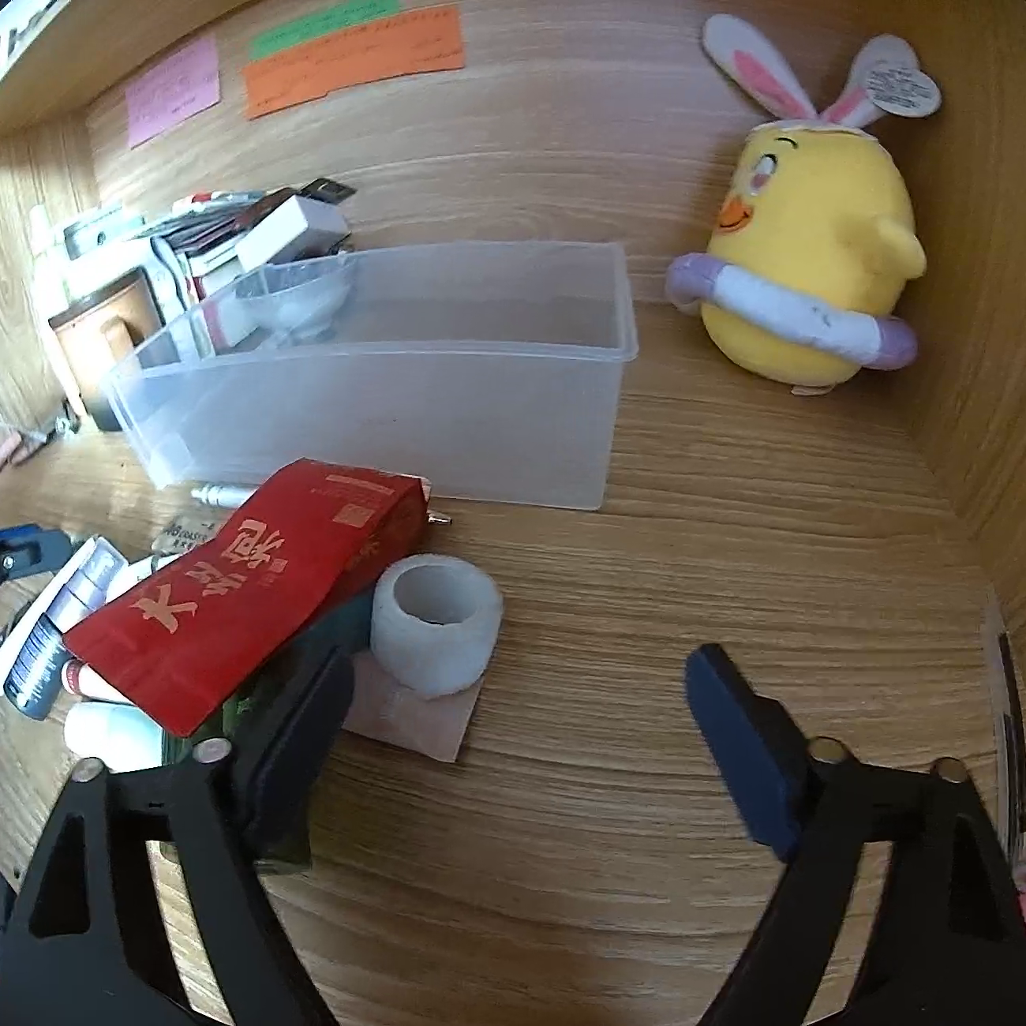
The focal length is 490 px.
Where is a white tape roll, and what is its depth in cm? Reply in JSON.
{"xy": [436, 607], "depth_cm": 14.9}
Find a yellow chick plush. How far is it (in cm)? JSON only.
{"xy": [812, 251], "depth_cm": 18.3}
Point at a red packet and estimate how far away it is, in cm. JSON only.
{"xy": [321, 529], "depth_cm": 14.2}
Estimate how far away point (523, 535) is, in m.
0.19
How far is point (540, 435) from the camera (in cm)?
17.7
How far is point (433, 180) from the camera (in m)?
0.32
